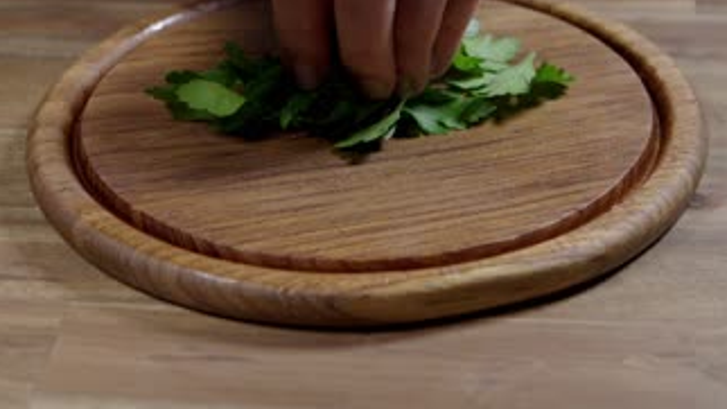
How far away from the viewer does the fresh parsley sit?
About 34.3in.
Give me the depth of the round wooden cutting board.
That's 32.5in.
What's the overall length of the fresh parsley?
Roughly 6.6in.
